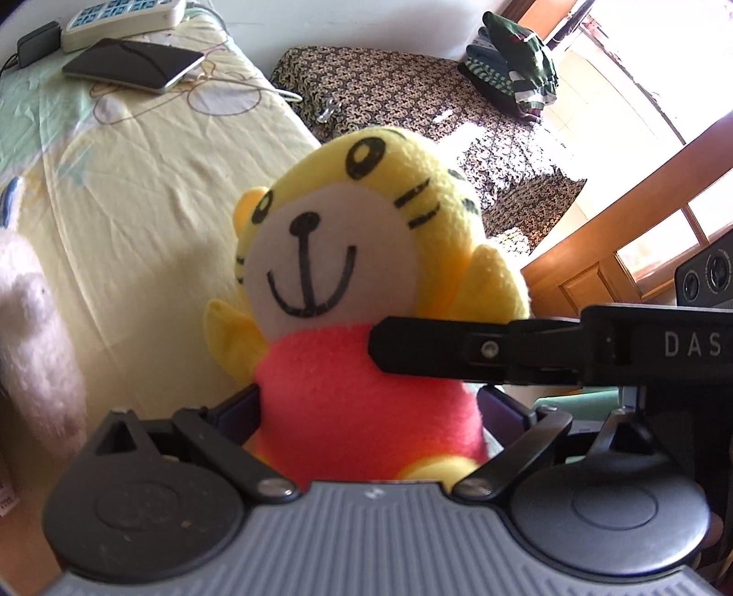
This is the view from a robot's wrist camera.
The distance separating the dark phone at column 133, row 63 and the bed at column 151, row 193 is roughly 18.0 centimeters.
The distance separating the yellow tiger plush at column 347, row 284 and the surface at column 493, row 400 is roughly 6.5 centimeters.
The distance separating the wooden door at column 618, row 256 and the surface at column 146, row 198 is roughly 132.9 centimeters.
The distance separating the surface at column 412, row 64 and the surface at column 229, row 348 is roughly 76.4 centimeters.
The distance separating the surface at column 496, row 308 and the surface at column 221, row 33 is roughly 42.0 centimeters.
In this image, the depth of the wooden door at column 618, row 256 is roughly 101.2 centimeters.
